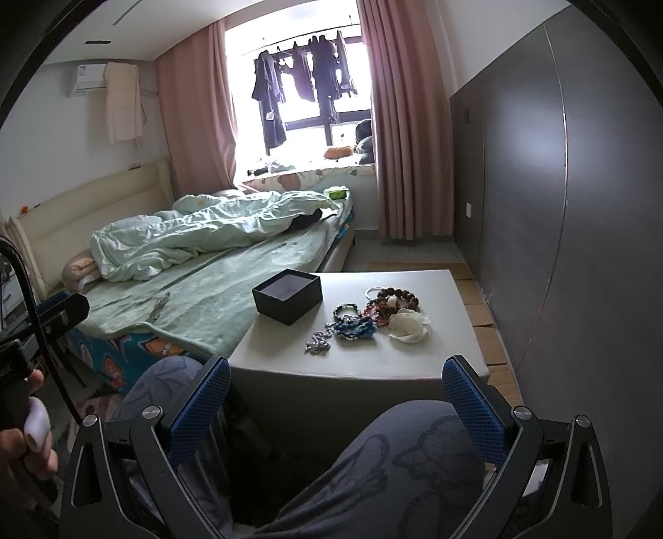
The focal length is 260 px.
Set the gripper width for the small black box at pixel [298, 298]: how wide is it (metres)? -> Approximately 0.145 metres
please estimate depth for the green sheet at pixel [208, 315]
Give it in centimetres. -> Approximately 57.0 centimetres
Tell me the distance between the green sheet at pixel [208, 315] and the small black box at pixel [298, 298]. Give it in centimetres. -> Approximately 25.0 centimetres
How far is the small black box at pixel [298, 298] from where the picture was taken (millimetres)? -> Approximately 505 millimetres
